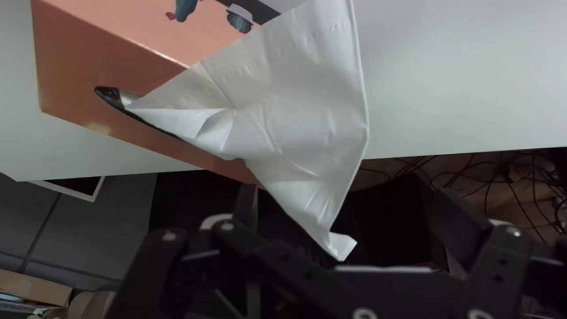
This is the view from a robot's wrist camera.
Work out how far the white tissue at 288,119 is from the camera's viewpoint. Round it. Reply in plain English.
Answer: Maybe 20 cm.
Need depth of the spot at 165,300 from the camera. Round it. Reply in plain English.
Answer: Roughly 8 cm.
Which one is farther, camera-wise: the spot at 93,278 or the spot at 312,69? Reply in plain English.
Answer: The spot at 93,278 lies farther out.
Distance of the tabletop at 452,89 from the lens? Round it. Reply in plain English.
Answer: It's roughly 37 cm from the lens.
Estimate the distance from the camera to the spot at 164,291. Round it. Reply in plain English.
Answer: The depth is 8 cm.
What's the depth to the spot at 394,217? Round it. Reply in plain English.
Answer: Estimated at 176 cm.
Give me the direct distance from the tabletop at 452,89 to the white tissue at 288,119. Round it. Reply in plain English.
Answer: About 26 cm apart.
